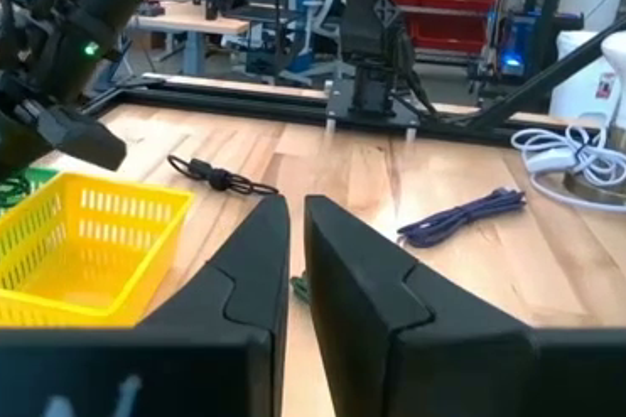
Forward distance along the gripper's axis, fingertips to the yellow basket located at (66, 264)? About 0.274 m.
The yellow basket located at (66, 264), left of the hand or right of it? Left.
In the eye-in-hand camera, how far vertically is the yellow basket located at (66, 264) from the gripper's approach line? Down: 0.194 m.
